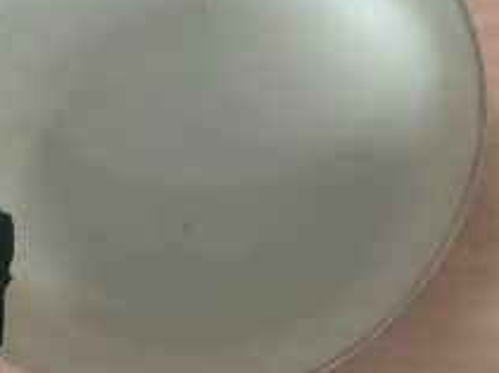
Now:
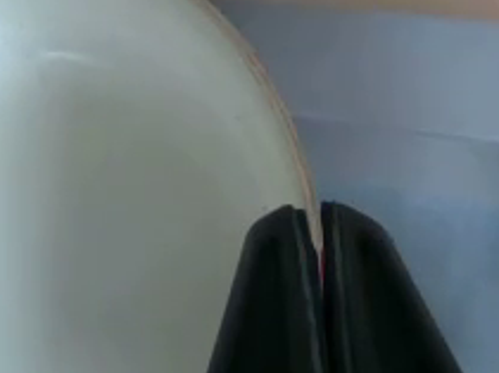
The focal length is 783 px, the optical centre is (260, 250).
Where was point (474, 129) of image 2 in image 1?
out of view
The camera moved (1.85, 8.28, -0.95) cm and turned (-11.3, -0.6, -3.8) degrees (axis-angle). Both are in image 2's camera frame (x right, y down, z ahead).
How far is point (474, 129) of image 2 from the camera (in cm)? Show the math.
Match in image 1: out of view, so can't triangulate
Depth by eye ≈ 54.7 cm
